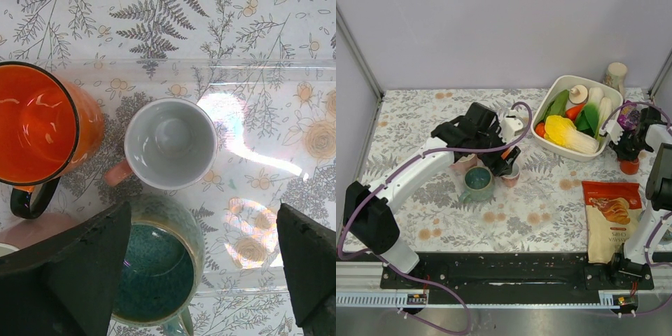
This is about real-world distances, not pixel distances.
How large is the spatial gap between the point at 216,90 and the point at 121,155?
119 mm

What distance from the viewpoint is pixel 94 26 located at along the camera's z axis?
30.5 centimetres

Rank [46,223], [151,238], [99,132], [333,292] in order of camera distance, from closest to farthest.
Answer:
[333,292]
[46,223]
[99,132]
[151,238]

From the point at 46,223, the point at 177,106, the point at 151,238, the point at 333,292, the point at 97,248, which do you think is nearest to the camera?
the point at 333,292

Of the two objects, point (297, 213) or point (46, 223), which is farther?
point (46, 223)

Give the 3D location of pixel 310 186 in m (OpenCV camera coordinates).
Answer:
(0.156, 0.020, 0.312)

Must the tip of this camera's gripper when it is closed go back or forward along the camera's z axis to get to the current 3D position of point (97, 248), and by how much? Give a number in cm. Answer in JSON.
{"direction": "back", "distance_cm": 4.0}

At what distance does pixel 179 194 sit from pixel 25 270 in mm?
255

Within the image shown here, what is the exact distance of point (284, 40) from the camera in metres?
0.294

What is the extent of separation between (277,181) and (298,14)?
173mm

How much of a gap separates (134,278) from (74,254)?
0.793 ft

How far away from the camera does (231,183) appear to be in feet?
1.039

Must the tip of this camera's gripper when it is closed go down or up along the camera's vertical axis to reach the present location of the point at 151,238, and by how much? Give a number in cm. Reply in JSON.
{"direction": "down", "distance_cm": 5.3}

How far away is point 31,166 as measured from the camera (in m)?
0.280

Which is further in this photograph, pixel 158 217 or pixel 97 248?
pixel 158 217

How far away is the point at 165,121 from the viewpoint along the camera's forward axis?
0.985ft

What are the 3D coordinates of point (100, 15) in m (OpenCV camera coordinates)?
(-0.064, -0.149, 0.303)

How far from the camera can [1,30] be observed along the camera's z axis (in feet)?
1.019

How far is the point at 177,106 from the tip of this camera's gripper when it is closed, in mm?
107

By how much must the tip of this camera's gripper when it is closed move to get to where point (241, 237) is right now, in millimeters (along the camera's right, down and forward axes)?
(65, 57, 176)

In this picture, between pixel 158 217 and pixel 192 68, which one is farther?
pixel 192 68

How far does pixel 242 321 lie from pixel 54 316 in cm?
31.5

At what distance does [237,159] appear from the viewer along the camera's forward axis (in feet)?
1.026

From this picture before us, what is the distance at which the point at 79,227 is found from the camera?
112 mm

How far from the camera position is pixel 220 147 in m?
0.313

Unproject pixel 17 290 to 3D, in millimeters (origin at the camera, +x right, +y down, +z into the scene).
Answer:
(-30, 25, 65)

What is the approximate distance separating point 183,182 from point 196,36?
0.159 m
